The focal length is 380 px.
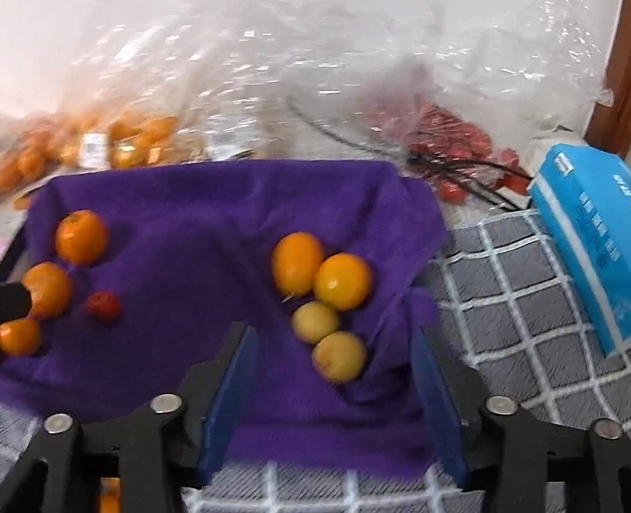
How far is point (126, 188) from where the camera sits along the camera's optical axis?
29.6 centimetres

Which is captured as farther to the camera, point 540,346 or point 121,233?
point 121,233

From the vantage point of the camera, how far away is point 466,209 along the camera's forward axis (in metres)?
0.287

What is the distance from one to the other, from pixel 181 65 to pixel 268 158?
0.437 ft

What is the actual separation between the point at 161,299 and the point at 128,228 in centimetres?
8.7

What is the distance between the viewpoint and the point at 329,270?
0.224 meters

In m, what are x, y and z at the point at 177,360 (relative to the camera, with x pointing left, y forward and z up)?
(0.085, 0.216, -0.064)

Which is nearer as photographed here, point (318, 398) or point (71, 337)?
point (318, 398)

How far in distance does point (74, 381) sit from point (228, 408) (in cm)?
18.8

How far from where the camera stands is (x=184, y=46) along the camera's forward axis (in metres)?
0.305

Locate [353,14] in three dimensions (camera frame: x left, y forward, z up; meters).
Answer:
(-0.024, 0.214, 0.161)

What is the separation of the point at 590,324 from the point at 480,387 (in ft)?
0.626

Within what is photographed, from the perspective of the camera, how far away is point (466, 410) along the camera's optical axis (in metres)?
0.073

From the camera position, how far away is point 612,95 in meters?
0.274

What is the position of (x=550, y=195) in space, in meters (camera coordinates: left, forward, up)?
(-0.180, 0.246, 0.045)

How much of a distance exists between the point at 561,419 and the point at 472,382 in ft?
0.484

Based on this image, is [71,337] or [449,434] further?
[71,337]

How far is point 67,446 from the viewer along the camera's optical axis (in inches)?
2.28

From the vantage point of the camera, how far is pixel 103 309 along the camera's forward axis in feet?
0.734

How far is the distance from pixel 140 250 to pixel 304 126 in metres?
0.168

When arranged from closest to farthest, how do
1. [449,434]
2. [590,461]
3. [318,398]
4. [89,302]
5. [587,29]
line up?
[590,461]
[449,434]
[318,398]
[89,302]
[587,29]

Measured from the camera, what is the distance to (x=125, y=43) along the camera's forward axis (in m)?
0.293

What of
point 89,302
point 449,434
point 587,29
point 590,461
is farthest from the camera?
point 587,29
